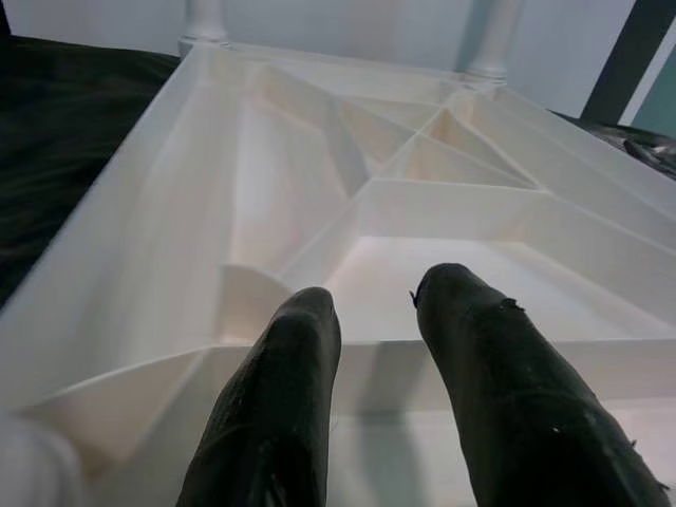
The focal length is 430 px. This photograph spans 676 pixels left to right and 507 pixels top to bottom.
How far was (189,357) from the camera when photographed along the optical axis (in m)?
0.101

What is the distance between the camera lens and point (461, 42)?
1.853 ft

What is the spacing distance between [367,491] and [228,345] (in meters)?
0.055

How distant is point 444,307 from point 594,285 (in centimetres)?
16.3

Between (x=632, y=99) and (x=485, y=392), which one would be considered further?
(x=632, y=99)

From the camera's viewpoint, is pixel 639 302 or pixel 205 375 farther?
pixel 639 302

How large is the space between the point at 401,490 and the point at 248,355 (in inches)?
2.79

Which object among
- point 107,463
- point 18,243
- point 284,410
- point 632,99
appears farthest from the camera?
point 632,99

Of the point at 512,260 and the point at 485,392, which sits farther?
the point at 512,260

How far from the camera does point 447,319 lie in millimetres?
83

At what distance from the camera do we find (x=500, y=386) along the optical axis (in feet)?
0.204

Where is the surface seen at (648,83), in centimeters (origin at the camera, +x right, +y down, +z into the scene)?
(51.1, -28.1, 71.0)

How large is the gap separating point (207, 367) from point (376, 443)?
0.056 meters

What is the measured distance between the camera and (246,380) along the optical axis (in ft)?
0.212

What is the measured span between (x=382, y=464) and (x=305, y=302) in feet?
0.202

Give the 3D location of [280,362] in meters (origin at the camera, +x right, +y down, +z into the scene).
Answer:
(-0.009, 0.017, 0.066)

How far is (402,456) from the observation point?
0.405 ft

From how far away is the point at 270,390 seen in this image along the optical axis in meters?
0.062

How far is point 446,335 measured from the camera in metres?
0.082

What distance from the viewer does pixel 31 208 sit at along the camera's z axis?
208mm

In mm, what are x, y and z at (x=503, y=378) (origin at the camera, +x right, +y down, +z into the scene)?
(24, 18, 63)

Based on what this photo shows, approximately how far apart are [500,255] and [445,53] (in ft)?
1.481

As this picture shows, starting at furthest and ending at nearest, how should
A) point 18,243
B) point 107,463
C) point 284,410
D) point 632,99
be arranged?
point 632,99, point 18,243, point 107,463, point 284,410
